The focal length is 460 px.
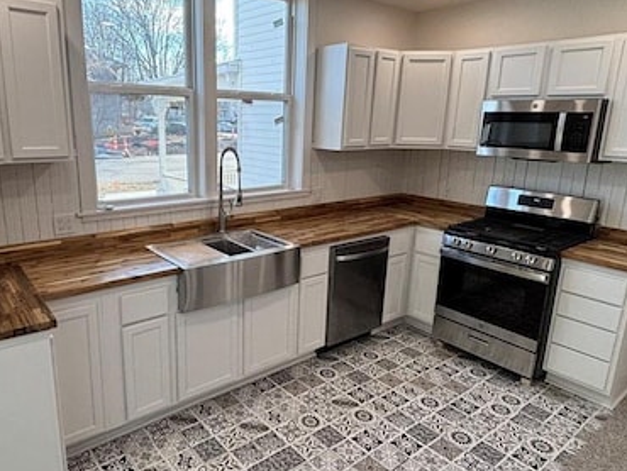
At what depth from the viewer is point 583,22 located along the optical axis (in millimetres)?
3405

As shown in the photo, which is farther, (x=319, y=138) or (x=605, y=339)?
(x=319, y=138)

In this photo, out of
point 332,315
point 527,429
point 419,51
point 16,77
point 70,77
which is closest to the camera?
point 16,77

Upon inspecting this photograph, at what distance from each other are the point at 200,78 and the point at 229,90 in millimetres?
280

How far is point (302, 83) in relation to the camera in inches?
140

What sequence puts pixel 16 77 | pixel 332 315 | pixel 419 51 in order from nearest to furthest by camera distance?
pixel 16 77 < pixel 332 315 < pixel 419 51

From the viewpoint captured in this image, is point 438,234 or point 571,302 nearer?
point 571,302

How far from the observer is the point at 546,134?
10.7 feet

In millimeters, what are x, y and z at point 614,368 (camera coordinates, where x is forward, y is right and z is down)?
(2999, 1747, 782)

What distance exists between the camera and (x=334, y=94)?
11.7 feet

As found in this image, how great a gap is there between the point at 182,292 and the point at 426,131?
8.17 feet

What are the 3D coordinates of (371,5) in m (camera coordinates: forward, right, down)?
(3.91, 0.46, -1.90)

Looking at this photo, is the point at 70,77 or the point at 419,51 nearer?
the point at 70,77

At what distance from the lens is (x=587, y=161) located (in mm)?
3133

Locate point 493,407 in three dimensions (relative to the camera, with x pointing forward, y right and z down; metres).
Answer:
(3.00, 1.07, 1.04)

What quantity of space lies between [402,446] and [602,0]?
3.12 m

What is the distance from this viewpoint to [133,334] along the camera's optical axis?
2.29 m

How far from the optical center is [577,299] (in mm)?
3078

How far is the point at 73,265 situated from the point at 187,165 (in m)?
1.07

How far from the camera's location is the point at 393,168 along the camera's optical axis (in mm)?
4511

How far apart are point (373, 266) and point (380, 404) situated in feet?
3.27

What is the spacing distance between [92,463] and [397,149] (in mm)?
3486

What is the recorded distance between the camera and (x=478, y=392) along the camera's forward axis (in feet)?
10.3
